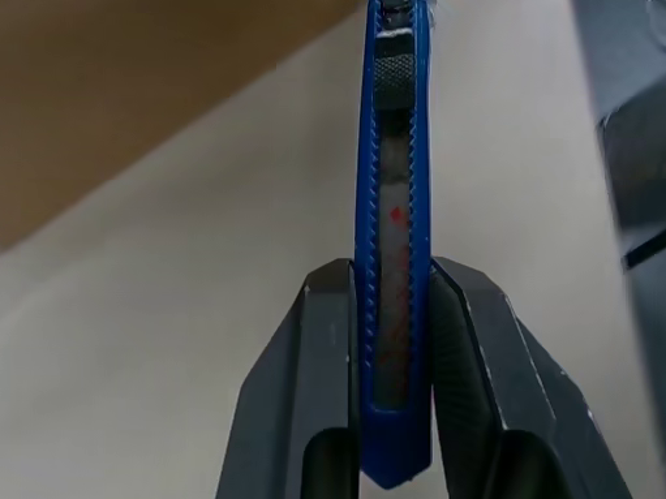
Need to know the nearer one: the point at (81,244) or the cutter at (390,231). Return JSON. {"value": "cutter at (390,231)"}
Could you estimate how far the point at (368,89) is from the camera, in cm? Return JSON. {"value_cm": 10.9}
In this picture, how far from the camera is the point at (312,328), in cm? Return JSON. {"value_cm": 7.2}
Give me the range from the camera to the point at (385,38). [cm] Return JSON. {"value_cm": 11.0}
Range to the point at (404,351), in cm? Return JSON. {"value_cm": 8.5}
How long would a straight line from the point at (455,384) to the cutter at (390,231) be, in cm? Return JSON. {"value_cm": 3.3}
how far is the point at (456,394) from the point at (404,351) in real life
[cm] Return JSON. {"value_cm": 1.6}
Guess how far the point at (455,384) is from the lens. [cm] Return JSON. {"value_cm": 7.1}
